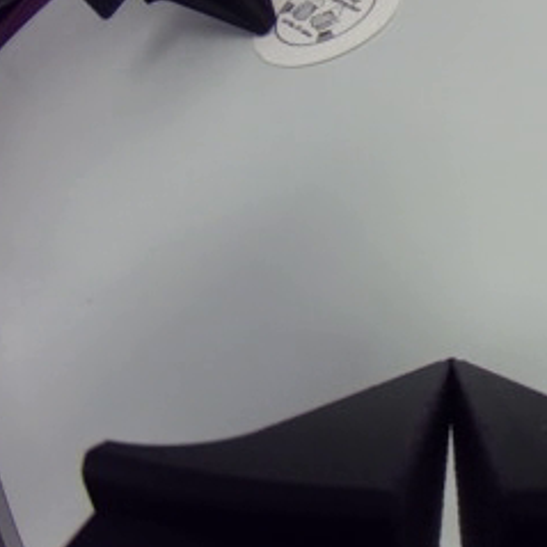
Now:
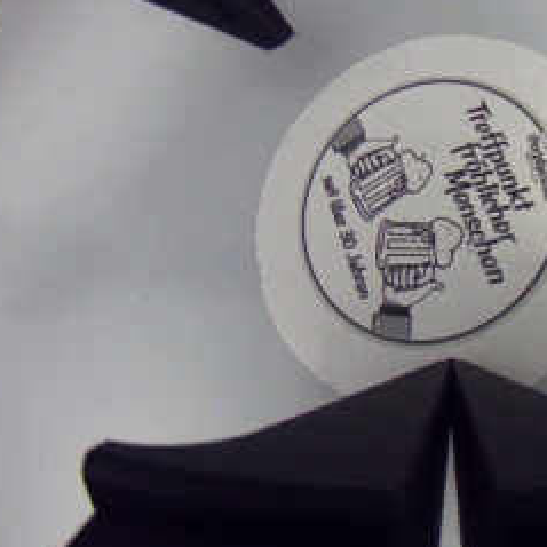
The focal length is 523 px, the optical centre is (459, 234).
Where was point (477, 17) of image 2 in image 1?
[366, 6]
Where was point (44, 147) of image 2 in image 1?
[87, 125]
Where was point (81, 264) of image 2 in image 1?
[137, 165]
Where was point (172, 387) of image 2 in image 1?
[216, 189]
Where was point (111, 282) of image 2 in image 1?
[165, 162]
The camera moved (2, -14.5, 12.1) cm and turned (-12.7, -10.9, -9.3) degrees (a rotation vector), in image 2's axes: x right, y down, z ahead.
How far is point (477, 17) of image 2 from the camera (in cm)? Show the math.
Match in image 1: (366, 6)
Lens distortion: too large to triangulate
Depth: about 14.4 cm
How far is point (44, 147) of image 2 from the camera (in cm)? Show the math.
Match in image 1: (87, 125)
Lens distortion: too large to triangulate
Depth: about 20.1 cm
